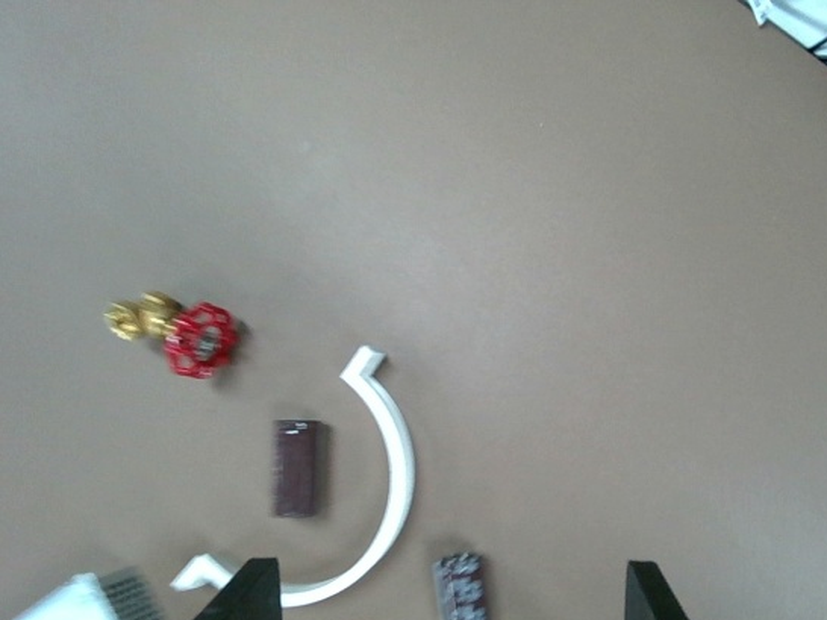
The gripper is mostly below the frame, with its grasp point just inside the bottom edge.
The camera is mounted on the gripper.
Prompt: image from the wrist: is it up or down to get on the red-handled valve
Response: up

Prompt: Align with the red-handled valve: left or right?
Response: left

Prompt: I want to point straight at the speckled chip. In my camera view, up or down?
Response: down

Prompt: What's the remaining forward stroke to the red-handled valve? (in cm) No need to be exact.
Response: 20 centimeters

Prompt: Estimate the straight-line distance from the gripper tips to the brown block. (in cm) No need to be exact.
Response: 24 centimeters

